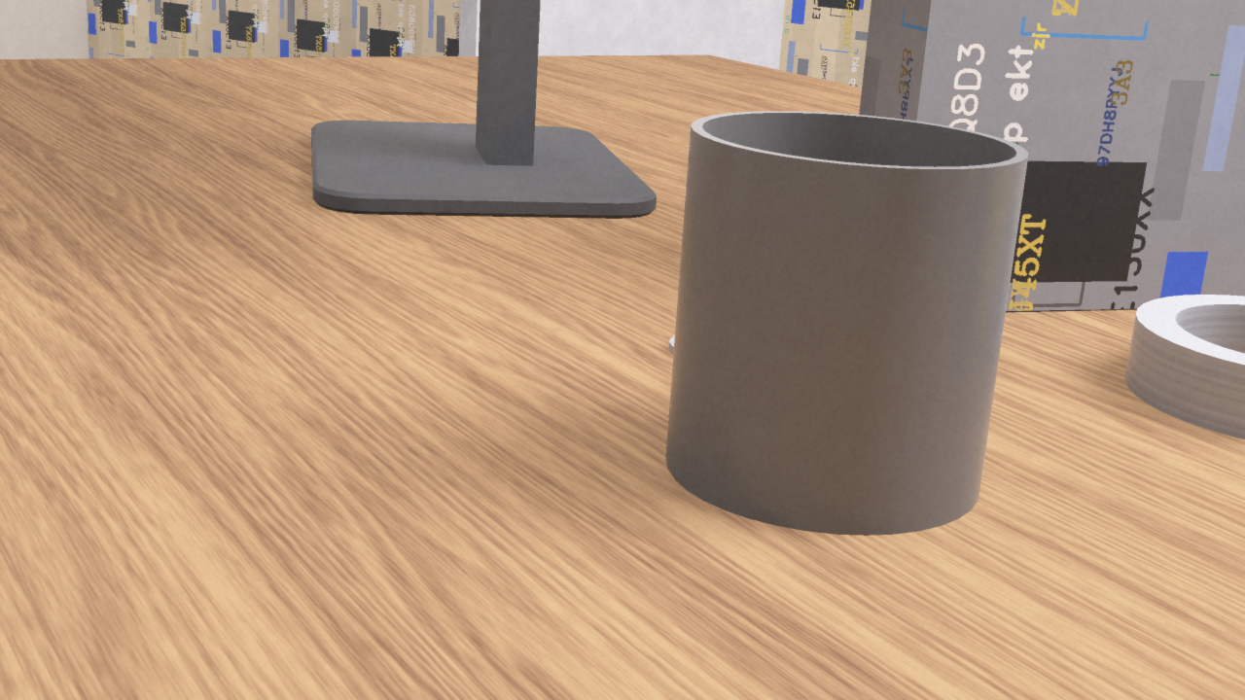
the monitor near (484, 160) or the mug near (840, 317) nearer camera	mug
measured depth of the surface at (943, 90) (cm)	56.6
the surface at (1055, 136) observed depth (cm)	58.5
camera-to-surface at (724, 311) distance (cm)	38.2
